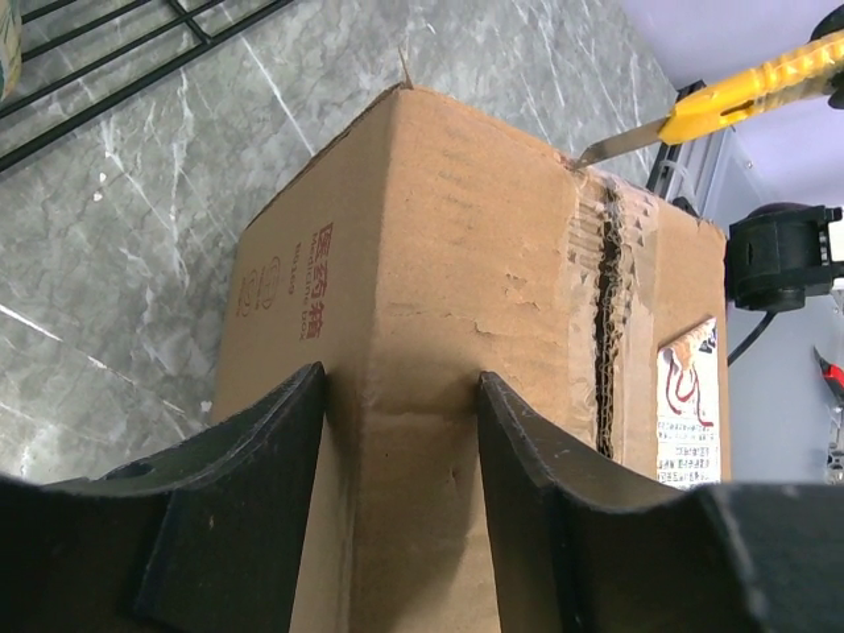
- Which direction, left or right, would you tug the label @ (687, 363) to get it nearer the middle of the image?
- left
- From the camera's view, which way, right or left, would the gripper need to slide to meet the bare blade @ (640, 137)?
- right
